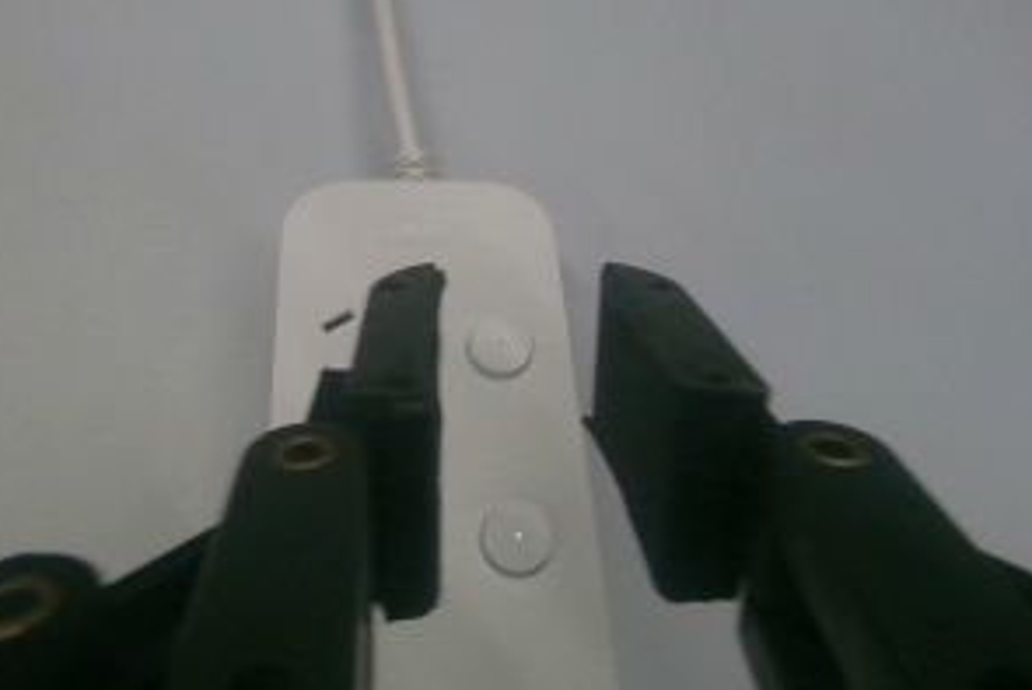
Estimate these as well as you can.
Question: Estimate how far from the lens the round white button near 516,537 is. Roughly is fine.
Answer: 0.15 m

